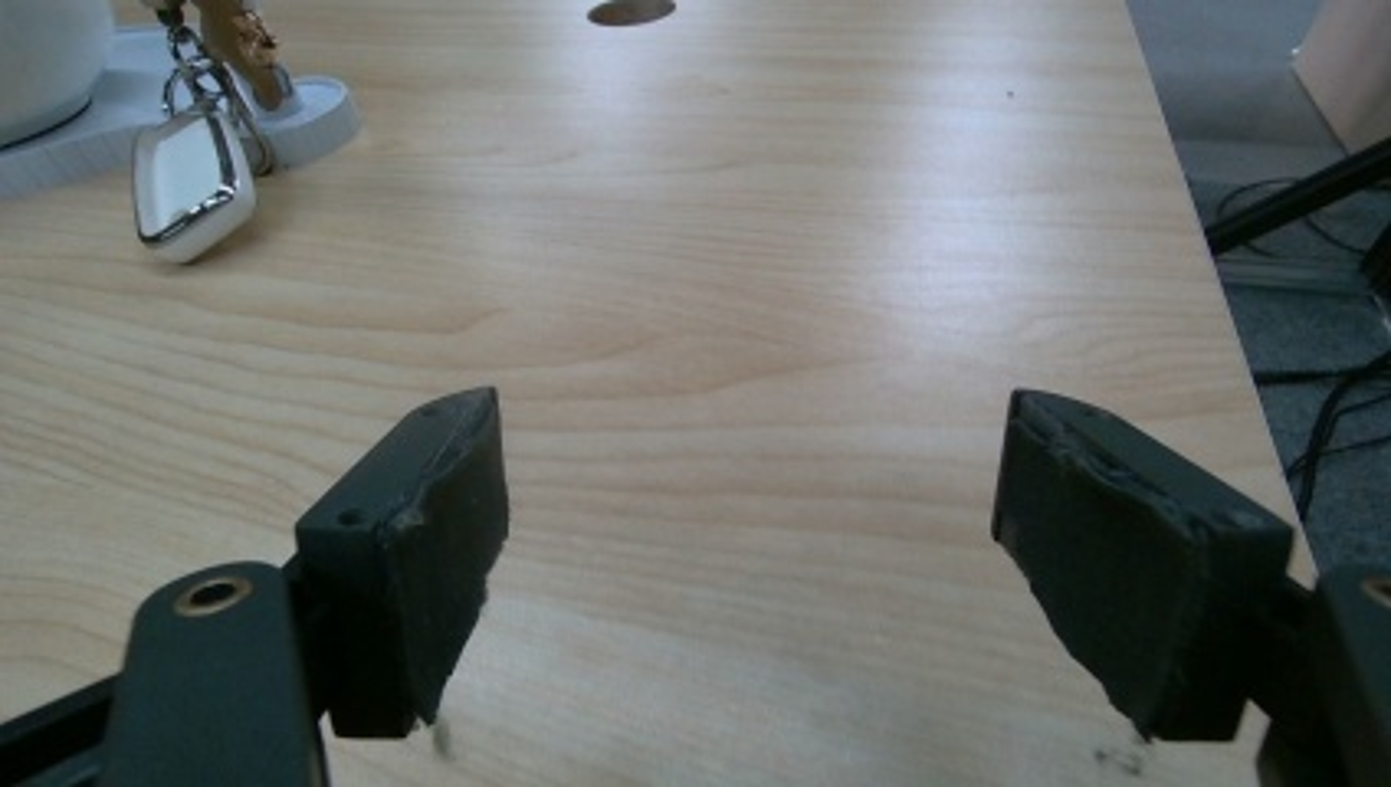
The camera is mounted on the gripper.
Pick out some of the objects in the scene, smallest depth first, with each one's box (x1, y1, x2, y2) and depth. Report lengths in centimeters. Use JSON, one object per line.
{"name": "white key fob", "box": [135, 108, 256, 262], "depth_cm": 24.2}
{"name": "brown figurine keychain", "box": [135, 0, 292, 262], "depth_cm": 24.6}
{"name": "white tray", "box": [0, 26, 361, 200], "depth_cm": 33.0}

